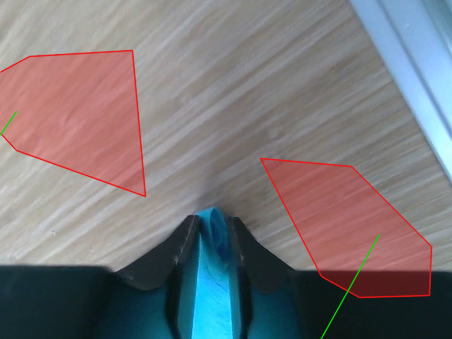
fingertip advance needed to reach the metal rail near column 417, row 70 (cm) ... 2.2
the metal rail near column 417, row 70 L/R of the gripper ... right
